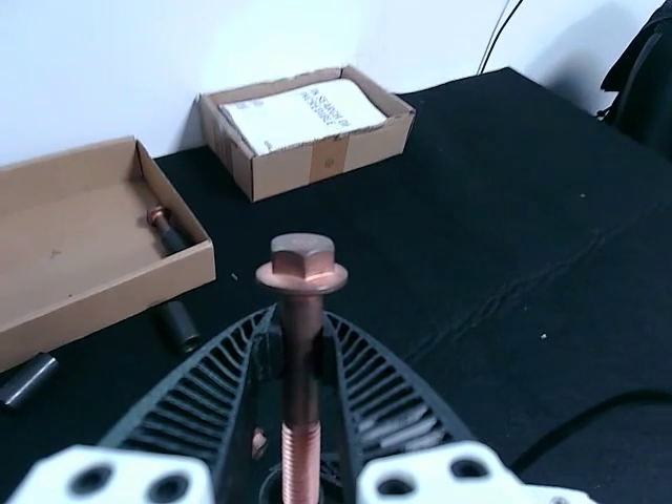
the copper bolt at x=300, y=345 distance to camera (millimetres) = 104
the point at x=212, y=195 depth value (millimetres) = 352
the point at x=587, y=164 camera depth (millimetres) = 492
